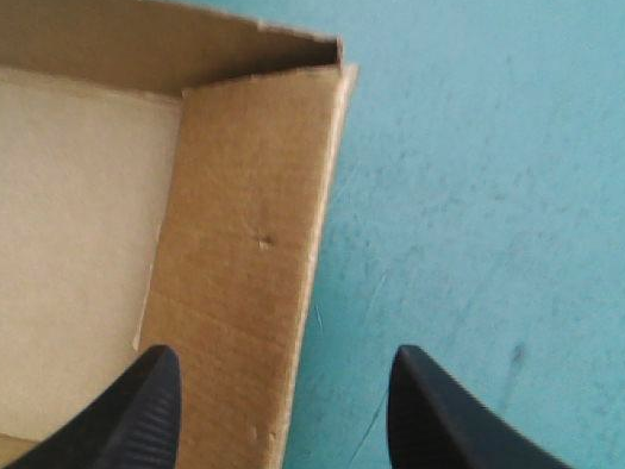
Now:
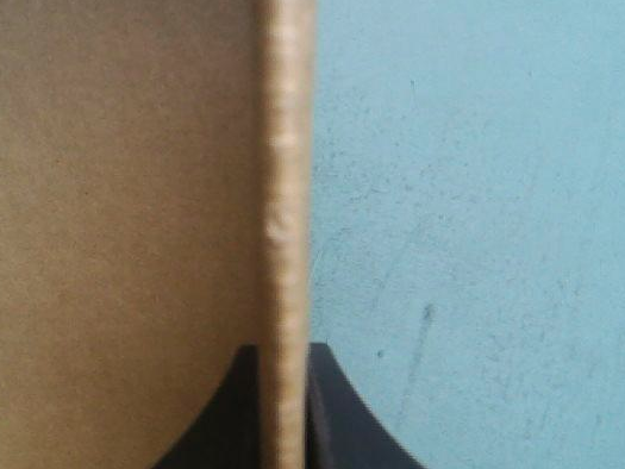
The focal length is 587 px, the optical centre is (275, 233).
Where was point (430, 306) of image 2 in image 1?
[521, 346]
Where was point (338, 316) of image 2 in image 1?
hidden
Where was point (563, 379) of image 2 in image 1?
out of view
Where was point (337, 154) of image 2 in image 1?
[409, 153]
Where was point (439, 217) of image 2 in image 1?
[538, 234]
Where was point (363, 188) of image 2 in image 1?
[441, 197]
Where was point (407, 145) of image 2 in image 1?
[500, 142]
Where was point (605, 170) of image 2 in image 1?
out of view
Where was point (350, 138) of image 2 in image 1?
[427, 133]
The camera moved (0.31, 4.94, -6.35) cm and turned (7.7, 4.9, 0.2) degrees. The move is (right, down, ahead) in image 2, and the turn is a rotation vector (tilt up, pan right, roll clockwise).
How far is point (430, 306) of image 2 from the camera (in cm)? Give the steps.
In image 1: (521, 346)
Lens distortion: small
Without the rotation = (521, 346) rotated by (-7.7, -4.9, -0.2) degrees = (472, 425)
Parallax in y = 425 − 306 = 119 px
Pixels from centre = 425 − 233 = 192 px
Depth = (focal length × move down − pixels from centre × move ahead) / parallax = (587 × 4.94 − 192 × (-6.35)) / 119 = (2899.78 − (-1219.2)) / 119 = 4118.98 / 119 = 34.6 cm
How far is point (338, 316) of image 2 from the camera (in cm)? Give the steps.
In image 1: hidden, so can't triangulate
Estimated depth ≈ 34.4 cm
